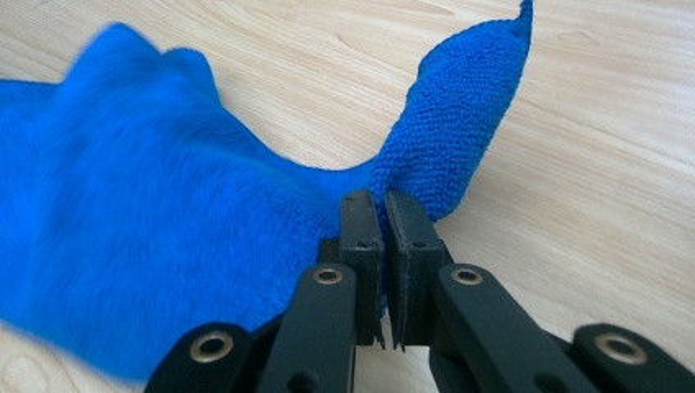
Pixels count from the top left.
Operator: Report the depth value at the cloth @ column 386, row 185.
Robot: 11.1 cm
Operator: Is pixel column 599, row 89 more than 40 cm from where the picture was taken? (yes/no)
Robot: No
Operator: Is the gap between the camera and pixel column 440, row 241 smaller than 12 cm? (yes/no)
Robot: Yes
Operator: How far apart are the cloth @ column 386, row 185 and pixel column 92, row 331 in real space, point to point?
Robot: 11.5 cm
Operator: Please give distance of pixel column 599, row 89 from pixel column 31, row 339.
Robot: 27.8 cm
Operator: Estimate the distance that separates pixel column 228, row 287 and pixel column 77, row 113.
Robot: 13.4 cm
